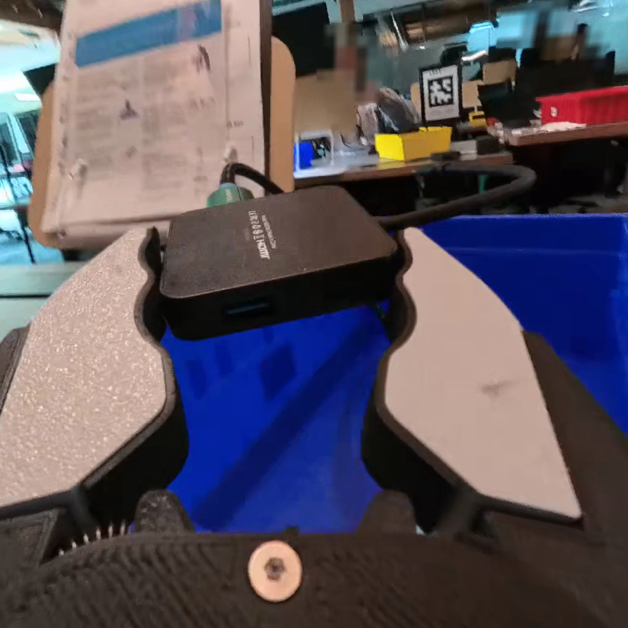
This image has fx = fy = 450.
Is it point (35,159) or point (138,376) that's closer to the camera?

point (138,376)

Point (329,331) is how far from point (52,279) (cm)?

55.8 centimetres

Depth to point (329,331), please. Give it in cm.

37.5 centimetres

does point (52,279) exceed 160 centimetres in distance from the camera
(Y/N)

N

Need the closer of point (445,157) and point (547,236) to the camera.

point (547,236)

